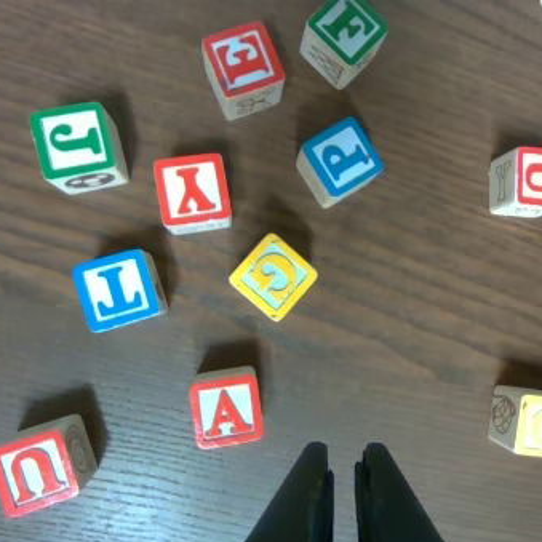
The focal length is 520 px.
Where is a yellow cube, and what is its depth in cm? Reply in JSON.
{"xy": [275, 277], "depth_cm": 23.7}
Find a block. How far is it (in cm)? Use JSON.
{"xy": [75, 136], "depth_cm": 22.1}
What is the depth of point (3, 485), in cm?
21.4
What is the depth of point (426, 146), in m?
0.284
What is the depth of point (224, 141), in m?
0.264
